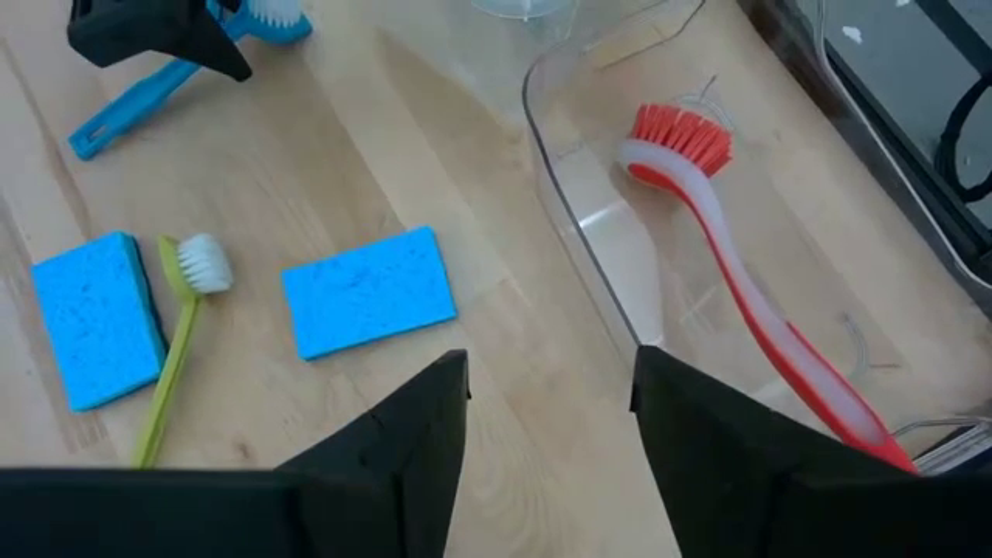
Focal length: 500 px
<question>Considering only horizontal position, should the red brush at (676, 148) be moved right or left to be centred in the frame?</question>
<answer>left</answer>
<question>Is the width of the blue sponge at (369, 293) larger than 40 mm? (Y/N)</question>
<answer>Y</answer>
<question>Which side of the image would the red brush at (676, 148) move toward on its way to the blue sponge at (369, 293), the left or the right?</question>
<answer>left</answer>
